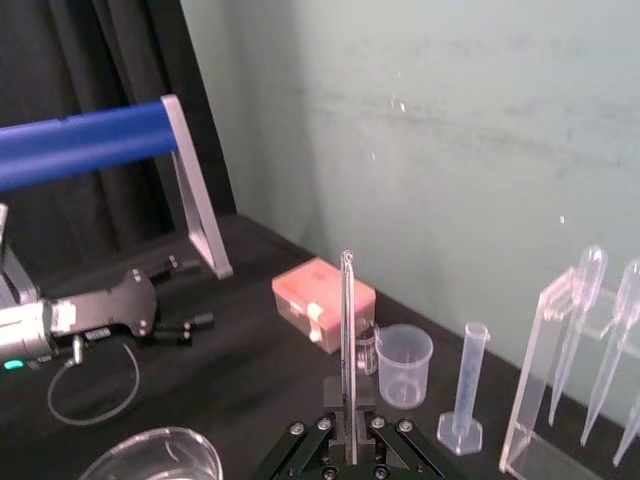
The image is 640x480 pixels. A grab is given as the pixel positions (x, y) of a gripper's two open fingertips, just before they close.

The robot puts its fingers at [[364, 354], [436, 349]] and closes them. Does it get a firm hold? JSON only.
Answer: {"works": true}

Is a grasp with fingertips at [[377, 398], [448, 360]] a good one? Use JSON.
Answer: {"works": true}

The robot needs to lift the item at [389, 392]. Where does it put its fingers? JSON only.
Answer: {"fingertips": [[370, 388], [438, 348]]}

